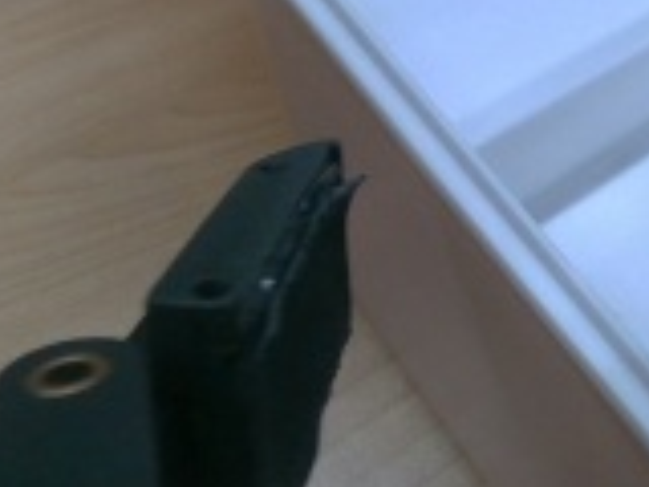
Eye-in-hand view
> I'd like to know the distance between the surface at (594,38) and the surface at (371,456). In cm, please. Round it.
12 cm
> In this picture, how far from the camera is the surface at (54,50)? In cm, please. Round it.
29 cm
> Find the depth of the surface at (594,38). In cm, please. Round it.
14 cm
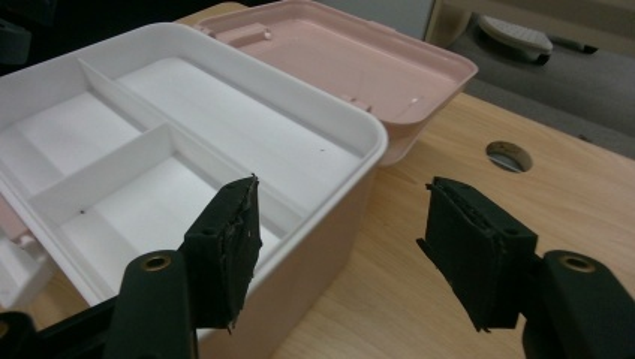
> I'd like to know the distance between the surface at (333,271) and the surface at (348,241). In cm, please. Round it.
3 cm
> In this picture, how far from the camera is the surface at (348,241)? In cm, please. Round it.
23 cm
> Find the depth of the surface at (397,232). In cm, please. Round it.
29 cm
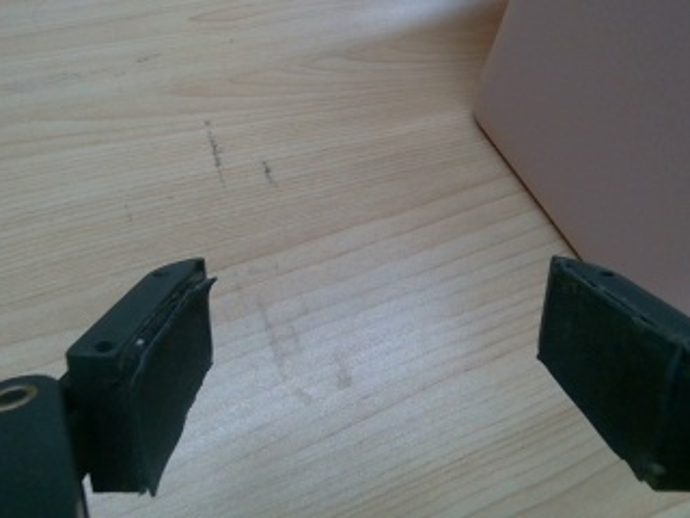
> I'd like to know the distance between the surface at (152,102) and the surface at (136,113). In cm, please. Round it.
1 cm
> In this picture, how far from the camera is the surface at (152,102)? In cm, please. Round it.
23 cm
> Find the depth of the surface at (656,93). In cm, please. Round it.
15 cm
